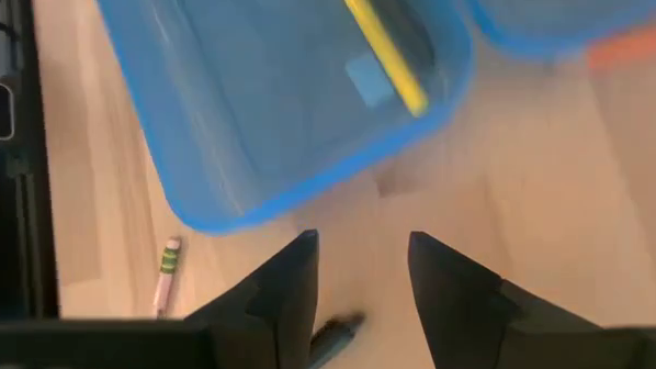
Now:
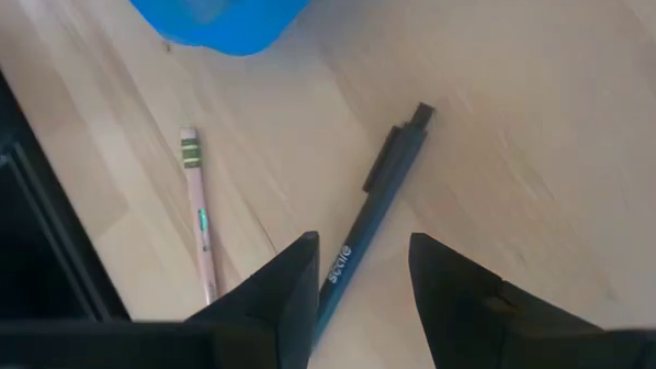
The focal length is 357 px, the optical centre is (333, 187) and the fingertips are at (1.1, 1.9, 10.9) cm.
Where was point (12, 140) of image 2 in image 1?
[28, 170]
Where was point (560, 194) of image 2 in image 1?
out of view
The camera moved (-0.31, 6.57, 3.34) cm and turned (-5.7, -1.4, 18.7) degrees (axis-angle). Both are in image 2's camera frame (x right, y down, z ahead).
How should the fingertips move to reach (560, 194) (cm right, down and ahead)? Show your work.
Same point in image 1: out of view, so can't triangulate
Estimated depth ≈ 12.3 cm
Right of the camera = (x − centre x) × depth / focal length = (560 − 333) × 12.3 / 357 = 7.8 cm
Down from the camera = (y − centre y) × depth / focal length = (194 − 187) × 12.3 / 357 = 0.2 cm
From the fingertips = (right, down, depth) − fingertips = (7.8, 0.2, 12.3) − (1.1, 1.9, 10.9) = (6.7, -1.7, 1.4) cm
Between the fingers? no
